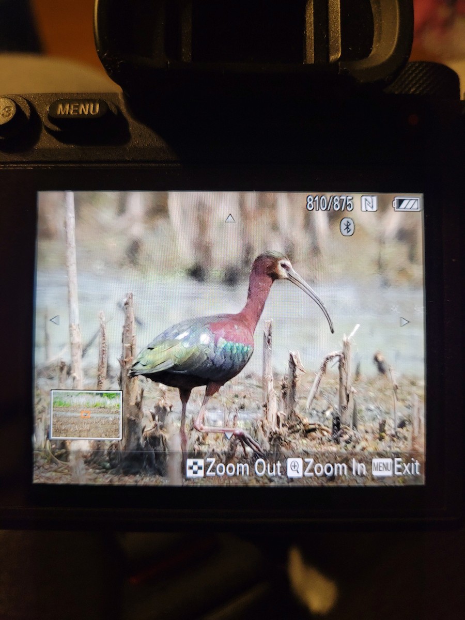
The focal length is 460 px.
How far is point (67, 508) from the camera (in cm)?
7.3
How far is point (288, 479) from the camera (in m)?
0.073
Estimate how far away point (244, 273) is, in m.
0.073
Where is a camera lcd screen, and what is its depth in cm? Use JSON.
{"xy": [231, 340], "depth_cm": 7.4}
